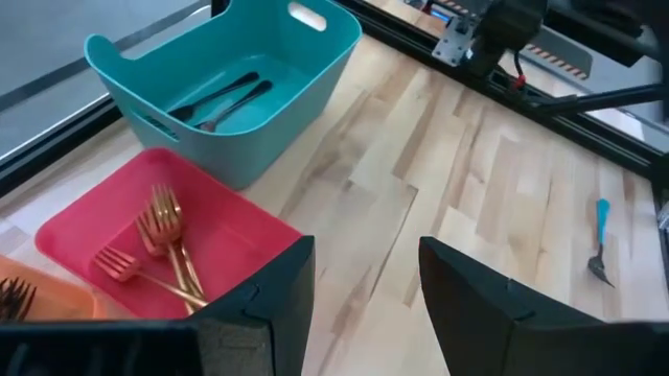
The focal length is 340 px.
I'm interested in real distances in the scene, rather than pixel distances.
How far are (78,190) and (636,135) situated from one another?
34.50 inches

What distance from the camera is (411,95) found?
1.836ft

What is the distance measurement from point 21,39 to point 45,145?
5.741 ft

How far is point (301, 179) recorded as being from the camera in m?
0.417

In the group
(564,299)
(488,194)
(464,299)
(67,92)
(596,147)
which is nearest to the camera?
(464,299)

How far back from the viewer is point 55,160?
355 mm

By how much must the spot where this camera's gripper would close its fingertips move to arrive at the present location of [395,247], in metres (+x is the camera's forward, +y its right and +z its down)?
(0.286, 0.058, 0.046)

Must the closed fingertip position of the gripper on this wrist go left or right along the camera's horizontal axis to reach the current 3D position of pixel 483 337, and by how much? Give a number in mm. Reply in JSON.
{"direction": "right", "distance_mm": 20}

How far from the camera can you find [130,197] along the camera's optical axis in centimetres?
32.0

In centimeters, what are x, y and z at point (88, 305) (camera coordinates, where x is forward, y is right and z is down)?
(29.0, -21.6, 9.9)

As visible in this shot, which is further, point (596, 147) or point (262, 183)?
point (596, 147)

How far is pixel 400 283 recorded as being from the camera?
37.2cm

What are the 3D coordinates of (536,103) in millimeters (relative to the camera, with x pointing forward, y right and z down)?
(588, 349, -153)

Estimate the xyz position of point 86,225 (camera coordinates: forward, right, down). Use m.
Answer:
(0.289, -0.217, 0.029)

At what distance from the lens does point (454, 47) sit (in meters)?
0.634

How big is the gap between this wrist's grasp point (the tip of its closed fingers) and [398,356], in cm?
26.7

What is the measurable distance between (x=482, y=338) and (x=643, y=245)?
59.7 cm

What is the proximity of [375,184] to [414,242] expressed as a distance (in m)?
0.090

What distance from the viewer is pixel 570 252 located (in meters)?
0.453

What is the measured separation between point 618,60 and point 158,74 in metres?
0.987

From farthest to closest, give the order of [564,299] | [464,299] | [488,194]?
[488,194]
[564,299]
[464,299]

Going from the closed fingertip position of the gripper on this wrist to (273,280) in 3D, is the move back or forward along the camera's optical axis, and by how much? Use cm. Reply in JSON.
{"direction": "back", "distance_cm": 3.6}

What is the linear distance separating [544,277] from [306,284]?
0.436m

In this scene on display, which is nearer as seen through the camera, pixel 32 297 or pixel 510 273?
pixel 32 297

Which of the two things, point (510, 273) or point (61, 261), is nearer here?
point (61, 261)

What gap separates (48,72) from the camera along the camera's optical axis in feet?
4.753

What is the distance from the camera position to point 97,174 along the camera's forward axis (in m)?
0.358
